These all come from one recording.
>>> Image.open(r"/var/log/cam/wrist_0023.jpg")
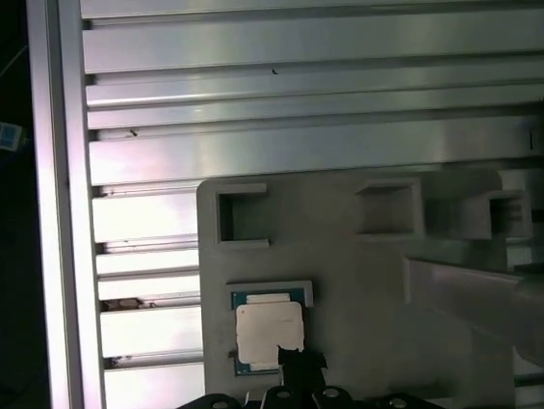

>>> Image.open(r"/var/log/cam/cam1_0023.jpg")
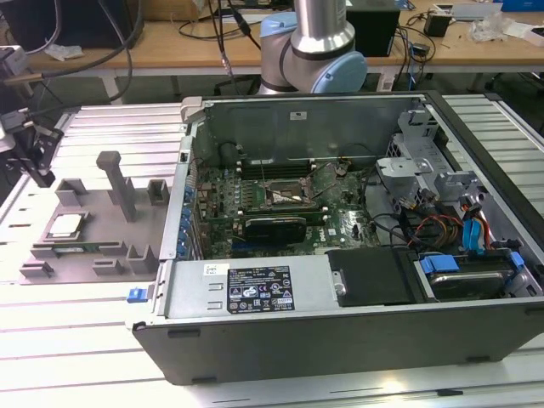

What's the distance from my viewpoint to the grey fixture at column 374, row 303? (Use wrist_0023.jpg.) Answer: 26.2 centimeters
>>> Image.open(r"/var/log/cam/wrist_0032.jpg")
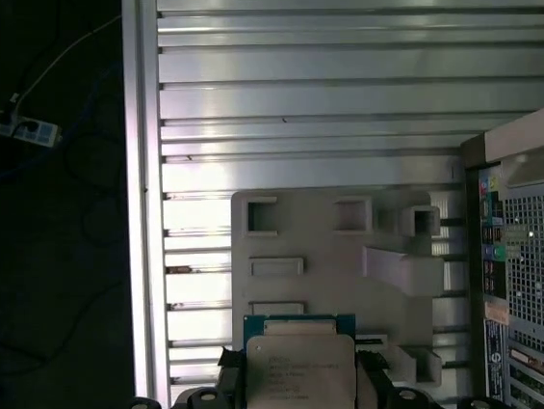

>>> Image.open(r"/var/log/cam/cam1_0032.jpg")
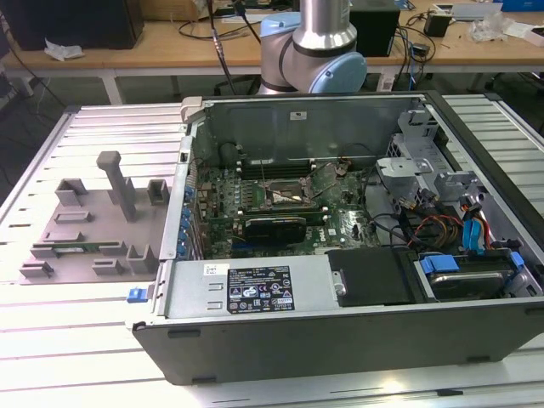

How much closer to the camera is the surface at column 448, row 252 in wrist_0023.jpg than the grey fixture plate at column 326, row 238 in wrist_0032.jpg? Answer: 14.2 centimeters
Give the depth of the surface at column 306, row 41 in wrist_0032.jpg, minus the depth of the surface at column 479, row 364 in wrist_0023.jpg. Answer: 16.5 centimeters
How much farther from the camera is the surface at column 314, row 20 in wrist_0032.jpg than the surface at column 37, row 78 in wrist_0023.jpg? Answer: 15.8 centimeters
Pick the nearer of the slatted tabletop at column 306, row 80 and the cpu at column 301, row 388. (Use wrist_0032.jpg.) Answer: The cpu
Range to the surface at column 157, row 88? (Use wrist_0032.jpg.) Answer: 41.8 centimeters
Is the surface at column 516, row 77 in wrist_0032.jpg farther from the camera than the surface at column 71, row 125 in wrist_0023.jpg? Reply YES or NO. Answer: YES
